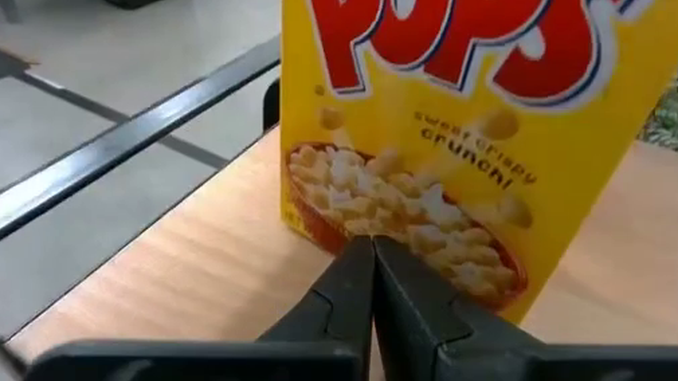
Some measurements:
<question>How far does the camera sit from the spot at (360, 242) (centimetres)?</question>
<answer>approx. 10.0 centimetres</answer>
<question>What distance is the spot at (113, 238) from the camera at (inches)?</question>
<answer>approx. 54.7 inches</answer>
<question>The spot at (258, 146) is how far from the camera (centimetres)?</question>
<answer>approx. 16.5 centimetres</answer>
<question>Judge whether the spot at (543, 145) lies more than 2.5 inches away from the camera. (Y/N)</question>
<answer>Y</answer>
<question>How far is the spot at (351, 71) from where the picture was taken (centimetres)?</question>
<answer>approx. 10.1 centimetres</answer>
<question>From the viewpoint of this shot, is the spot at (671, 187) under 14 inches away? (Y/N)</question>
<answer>Y</answer>
